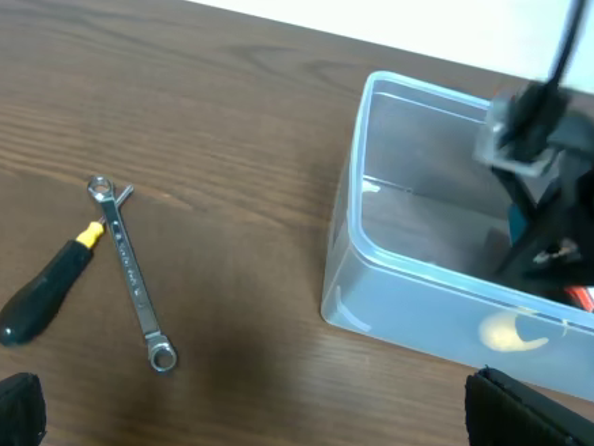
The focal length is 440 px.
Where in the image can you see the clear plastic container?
(390, 293)

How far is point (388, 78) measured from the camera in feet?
1.108

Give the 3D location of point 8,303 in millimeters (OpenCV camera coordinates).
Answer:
(-171, 48, 246)

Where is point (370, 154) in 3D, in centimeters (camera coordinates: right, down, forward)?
(6.3, -6.0, 39.6)

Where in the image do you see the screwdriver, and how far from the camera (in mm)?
(42, 298), 254 mm

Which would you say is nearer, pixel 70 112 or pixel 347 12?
pixel 70 112

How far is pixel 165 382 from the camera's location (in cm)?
25.6

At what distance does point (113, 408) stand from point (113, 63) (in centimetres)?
35.2

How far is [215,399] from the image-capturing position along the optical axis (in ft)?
0.844

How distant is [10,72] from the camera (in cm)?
39.7

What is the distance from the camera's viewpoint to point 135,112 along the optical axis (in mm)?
405

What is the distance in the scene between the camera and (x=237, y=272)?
31.9 centimetres

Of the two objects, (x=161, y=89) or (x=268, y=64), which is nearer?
(x=161, y=89)

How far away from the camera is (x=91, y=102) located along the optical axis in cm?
39.8

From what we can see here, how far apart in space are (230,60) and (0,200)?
293mm

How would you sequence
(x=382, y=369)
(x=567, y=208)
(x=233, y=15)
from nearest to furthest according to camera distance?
(x=567, y=208) < (x=382, y=369) < (x=233, y=15)

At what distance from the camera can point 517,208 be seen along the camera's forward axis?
329 mm

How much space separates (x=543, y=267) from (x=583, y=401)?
0.336 feet

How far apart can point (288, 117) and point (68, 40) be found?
251 millimetres

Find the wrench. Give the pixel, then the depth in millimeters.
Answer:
[132, 275], 292 millimeters
